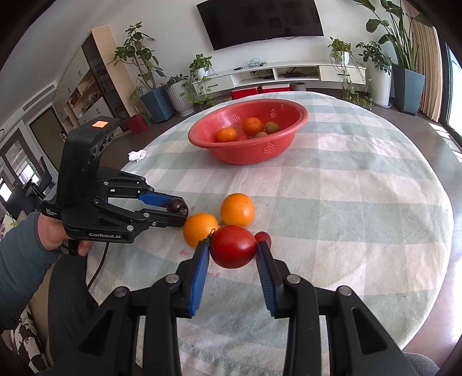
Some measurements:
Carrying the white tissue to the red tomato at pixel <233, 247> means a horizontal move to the right in the frame.
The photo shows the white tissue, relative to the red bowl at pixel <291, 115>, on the left.
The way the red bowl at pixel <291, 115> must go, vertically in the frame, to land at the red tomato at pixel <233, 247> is down.
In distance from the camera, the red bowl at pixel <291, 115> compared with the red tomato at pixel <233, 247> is farther.
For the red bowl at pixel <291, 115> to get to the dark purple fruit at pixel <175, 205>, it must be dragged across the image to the left.
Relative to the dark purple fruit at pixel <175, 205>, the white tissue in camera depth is farther.
